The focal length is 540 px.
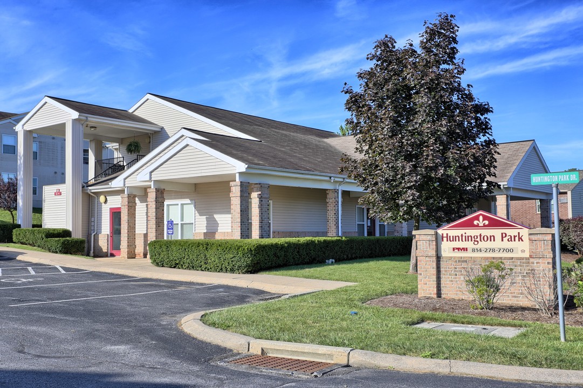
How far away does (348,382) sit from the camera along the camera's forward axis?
6.12 m

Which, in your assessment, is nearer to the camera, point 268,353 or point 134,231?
point 268,353

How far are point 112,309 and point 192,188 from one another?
12708 millimetres

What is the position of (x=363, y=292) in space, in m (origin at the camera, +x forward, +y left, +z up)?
(12.16, -1.60, -2.21)

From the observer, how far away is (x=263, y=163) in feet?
63.3

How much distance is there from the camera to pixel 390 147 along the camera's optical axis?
49.9ft

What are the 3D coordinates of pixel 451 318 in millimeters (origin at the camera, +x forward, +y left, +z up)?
(9227, -2703, -2114)

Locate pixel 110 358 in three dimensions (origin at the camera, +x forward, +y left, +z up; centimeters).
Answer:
(709, 236, -214)

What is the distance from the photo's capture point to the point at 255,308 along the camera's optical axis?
1041 cm

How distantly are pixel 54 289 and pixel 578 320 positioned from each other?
1166 cm

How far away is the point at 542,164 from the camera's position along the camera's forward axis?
28.9 meters

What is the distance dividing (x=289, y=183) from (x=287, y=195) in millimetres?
3485

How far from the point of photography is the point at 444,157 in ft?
50.8

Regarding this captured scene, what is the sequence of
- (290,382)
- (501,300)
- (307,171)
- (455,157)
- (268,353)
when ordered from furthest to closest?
(307,171) → (455,157) → (501,300) → (268,353) → (290,382)

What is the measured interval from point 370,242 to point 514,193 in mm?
8707

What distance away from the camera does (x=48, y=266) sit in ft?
65.4

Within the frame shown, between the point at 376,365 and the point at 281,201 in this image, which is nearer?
the point at 376,365

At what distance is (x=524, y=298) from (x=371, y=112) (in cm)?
751

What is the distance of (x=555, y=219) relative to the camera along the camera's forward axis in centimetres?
768

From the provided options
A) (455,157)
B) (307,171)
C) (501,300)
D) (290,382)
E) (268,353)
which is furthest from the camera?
(307,171)

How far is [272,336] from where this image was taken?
316 inches

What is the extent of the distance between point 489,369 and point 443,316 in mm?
3075

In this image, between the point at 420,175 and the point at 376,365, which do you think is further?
the point at 420,175
